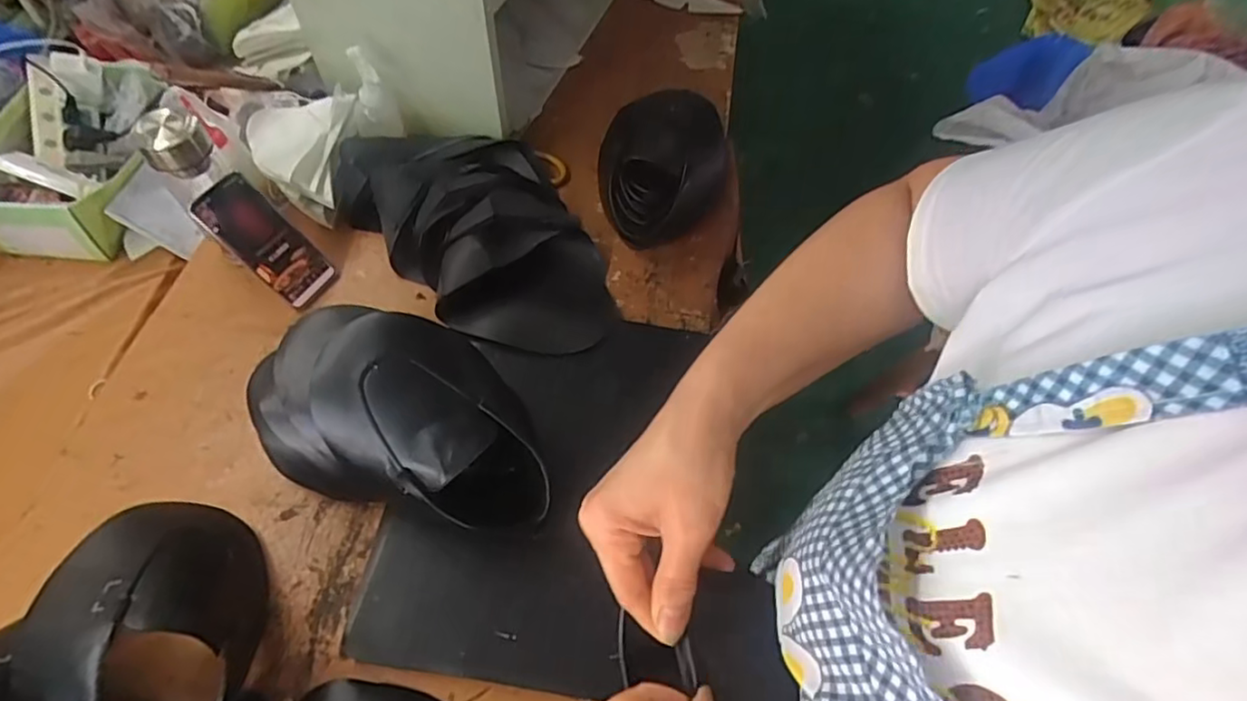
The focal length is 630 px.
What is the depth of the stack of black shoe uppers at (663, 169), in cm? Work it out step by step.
Endpoints: (664, 89), (663, 244)
Physical size: about 21.2 cm
Apparent size = sqrt((664 - 663)^2 + (244 - 89)^2) = 155 px
Depth = focal length * physical size / apparent size = 630 * 21.2 / 155 = 86.2 cm
